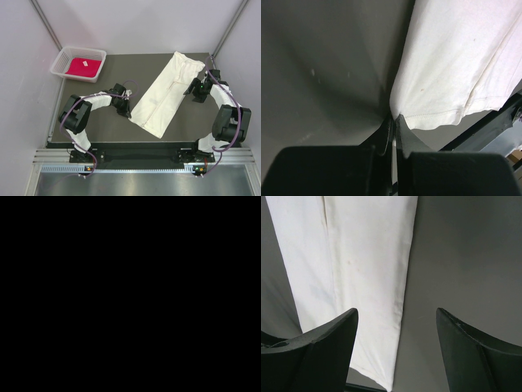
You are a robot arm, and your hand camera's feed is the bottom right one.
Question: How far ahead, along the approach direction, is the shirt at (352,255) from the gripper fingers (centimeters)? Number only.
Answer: 10.0

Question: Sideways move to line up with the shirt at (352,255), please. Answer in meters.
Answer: 0.060 to the left

